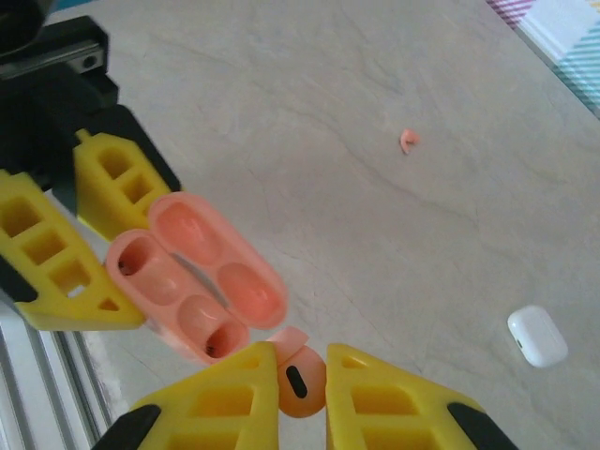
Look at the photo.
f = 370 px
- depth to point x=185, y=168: 432 mm
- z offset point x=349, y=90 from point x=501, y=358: 112 mm
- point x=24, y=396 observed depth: 333 mm
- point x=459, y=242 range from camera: 427 mm
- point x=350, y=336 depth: 378 mm
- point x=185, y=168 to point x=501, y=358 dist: 405 mm
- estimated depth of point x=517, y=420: 362 mm
